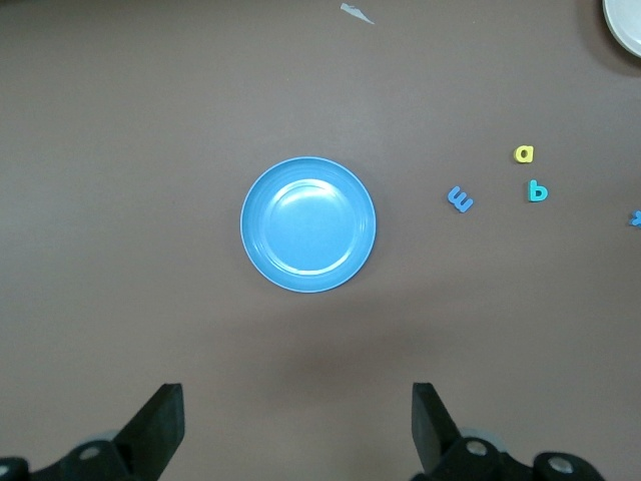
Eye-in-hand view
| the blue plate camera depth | 22.9 inches |
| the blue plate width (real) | 7.8 inches |
